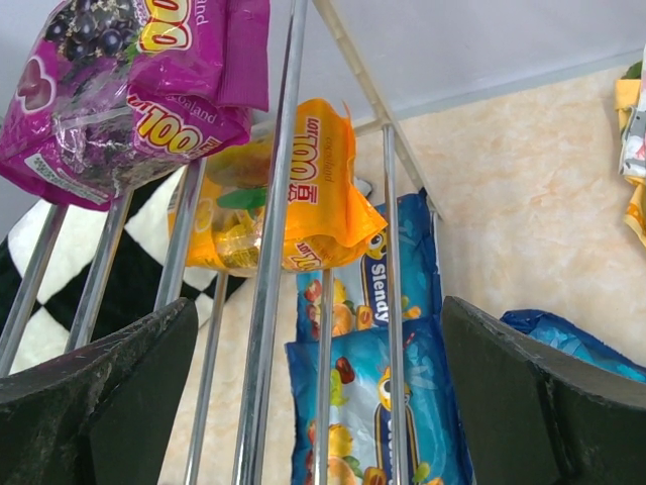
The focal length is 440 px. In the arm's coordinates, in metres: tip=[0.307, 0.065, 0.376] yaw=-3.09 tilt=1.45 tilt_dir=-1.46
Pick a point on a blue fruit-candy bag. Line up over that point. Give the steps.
Blue fruit-candy bag: pixel (438, 455)
Where the gripper would land: (487, 447)
Gap right in the picture ≈ -0.036 m
Gap up in the picture ≈ -0.011 m
Picture right, in the arm's axes = (cos(yaw), sin(yaw)) = (cos(-3.09), sin(-3.09)) = (-0.999, -0.052)
Picture up, in the arm's axes = (-sin(yaw), cos(yaw)) = (0.052, -0.999)
Move = gap right × picture right + gap up × picture up = -0.036 × (-0.999, -0.052) + (-0.011) × (0.052, -0.999) = (0.035, 0.013) m
New position = tip + move = (0.307, 0.065) + (0.035, 0.013) = (0.342, 0.078) m
Length of the move = √(0.035² + 0.013²) = 0.037 m
Already lined up (within 0.02 m)? 0.037 ≥ 0.02, so no
